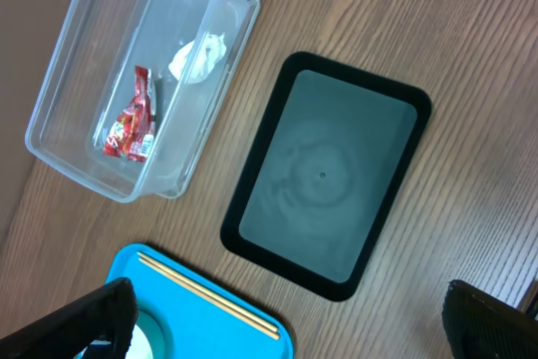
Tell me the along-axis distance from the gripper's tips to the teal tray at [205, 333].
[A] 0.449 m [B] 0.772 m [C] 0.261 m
[C] 0.261 m
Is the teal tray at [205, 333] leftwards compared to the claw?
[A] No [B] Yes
[B] Yes
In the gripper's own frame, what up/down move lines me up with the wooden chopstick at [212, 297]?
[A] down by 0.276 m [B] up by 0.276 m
[A] down by 0.276 m
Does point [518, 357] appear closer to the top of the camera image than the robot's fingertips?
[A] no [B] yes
[A] no
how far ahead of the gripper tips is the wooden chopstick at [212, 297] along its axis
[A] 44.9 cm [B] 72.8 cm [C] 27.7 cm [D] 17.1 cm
[C] 27.7 cm
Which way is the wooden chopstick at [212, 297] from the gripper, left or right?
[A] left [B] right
[A] left
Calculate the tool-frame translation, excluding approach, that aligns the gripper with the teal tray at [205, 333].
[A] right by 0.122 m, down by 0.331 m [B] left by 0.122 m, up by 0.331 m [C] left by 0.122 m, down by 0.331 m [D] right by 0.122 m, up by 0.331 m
[C] left by 0.122 m, down by 0.331 m
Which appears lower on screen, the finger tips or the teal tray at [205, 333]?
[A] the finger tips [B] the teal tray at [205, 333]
[B] the teal tray at [205, 333]
